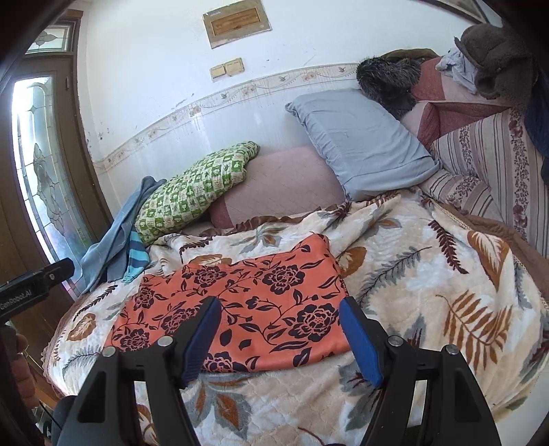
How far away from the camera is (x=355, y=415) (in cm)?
16.3

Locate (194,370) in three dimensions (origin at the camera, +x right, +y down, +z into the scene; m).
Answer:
(-0.034, 0.052, 0.068)

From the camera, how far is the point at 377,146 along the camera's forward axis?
591mm

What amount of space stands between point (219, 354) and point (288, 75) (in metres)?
1.112

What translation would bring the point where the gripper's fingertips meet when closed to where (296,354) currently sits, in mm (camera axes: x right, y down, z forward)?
(22, 105, 107)

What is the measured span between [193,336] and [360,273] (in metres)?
0.365

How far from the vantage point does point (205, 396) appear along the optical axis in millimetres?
223

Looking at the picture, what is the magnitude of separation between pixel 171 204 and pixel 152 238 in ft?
0.529

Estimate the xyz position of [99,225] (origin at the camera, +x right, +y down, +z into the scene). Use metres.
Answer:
(-1.171, -0.110, 1.011)

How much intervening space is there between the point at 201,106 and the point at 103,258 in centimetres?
86.1

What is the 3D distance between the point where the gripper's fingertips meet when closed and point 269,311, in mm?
210

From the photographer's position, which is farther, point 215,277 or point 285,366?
point 215,277

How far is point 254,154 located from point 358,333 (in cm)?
91.2

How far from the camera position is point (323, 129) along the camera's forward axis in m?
0.653

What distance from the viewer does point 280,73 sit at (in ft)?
2.580

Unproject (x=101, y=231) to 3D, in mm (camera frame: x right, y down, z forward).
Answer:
(-1163, -70, 1028)

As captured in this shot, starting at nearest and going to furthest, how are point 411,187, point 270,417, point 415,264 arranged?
point 270,417 → point 415,264 → point 411,187

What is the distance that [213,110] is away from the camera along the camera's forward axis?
89.1 centimetres

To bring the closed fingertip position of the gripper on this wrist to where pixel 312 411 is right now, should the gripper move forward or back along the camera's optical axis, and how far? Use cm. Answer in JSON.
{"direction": "forward", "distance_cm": 5.5}

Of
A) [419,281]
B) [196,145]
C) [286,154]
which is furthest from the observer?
[196,145]

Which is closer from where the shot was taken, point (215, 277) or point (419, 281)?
point (419, 281)

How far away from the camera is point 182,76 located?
2.589ft

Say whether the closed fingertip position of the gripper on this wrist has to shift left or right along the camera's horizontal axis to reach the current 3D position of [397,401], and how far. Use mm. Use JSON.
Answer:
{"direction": "right", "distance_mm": 36}

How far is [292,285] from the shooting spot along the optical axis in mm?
361

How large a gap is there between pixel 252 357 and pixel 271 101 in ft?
3.401

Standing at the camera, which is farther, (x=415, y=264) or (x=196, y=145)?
(x=196, y=145)

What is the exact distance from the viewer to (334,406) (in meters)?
0.181
